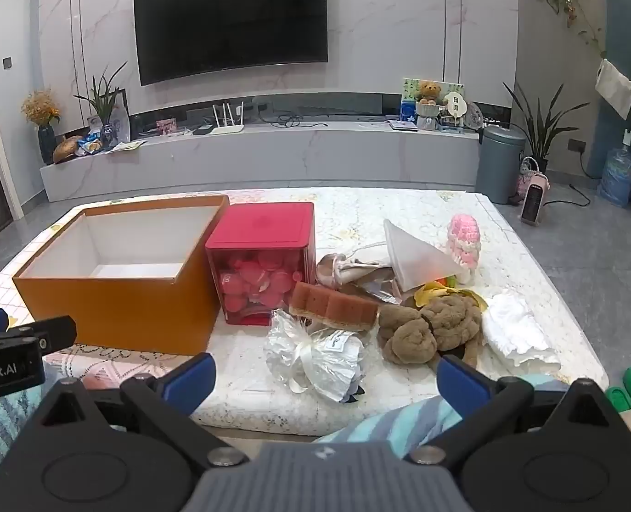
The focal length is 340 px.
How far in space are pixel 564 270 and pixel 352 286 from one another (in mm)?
1208

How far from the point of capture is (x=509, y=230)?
0.63 meters

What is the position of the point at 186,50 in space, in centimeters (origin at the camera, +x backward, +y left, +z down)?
(-172.4, 79.1, -125.9)

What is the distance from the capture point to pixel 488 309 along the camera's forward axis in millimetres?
381

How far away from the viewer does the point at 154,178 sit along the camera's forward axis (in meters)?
2.04

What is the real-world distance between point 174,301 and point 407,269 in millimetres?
272

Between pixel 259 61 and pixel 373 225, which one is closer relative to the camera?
pixel 373 225

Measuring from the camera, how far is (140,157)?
196.1 cm

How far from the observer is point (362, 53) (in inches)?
69.54

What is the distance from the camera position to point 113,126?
201.8 cm

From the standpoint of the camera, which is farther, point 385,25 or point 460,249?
point 385,25

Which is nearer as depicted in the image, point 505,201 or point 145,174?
point 505,201

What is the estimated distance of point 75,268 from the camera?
1.659ft

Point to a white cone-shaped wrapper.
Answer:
[413, 254]

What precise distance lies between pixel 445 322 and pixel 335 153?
1655 mm

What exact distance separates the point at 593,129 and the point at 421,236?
2304mm

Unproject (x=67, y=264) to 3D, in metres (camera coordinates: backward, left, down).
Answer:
(-0.485, 0.430, 0.008)

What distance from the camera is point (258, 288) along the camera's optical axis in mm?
414
